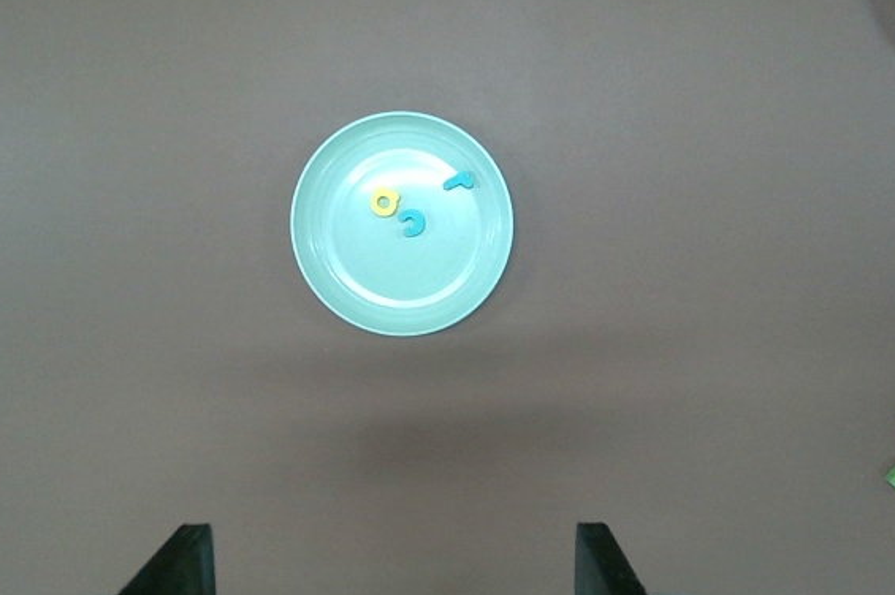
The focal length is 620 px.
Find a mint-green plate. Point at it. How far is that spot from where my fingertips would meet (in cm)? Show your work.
Where the fingertips would meet: pixel (397, 536), depth ≈ 16.4 cm
Mint-green plate: pixel (401, 285), depth ≈ 57.1 cm
Forward = object depth − fingertip depth = 57.1 − 16.4 = 40.7 cm
Right of the fingertips ≈ -2.1 cm
Down from the fingertips ≈ -8.0 cm
Straight-line distance = √(forward² + right² + down²) = √(40.7² + (-2.1)² + (-8.0)²) = 41.5 cm
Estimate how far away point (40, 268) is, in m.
0.589
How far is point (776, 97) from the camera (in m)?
0.541
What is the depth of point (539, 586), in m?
0.616
